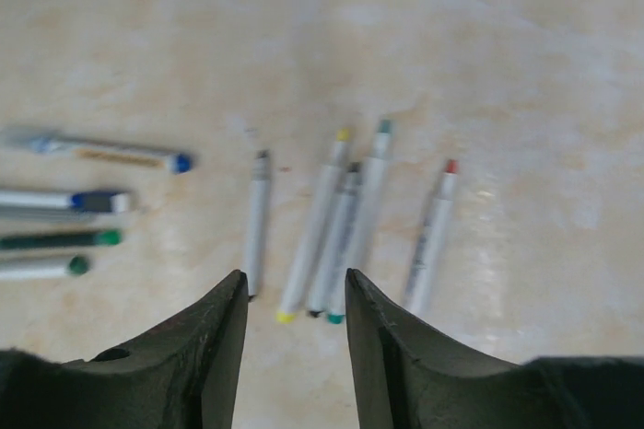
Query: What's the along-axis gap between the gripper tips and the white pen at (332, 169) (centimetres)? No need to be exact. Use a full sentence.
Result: Along the gripper's pointing direction, the white pen at (332, 169) lies ahead of the fingertips by 8 cm.
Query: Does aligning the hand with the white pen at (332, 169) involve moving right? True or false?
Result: true
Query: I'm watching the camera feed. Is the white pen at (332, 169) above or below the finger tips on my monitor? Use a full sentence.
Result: In the shot, the white pen at (332, 169) is above the finger tips.
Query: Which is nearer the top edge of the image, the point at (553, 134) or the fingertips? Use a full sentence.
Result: The point at (553, 134) is closer to the top edge than the fingertips.
